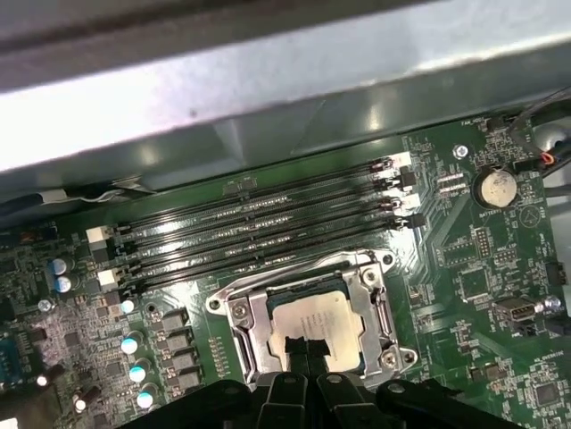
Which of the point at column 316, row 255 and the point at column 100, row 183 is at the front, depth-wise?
point at column 100, row 183
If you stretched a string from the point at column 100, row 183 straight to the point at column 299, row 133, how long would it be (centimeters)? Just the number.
8.9
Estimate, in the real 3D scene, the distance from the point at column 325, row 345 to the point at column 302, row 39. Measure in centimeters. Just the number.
13.9
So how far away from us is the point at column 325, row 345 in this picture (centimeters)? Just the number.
15.2
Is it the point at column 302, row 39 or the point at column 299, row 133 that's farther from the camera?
point at column 299, row 133
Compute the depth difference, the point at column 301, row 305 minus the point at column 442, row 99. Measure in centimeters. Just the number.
5.3
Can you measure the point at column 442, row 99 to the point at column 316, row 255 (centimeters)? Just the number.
9.5
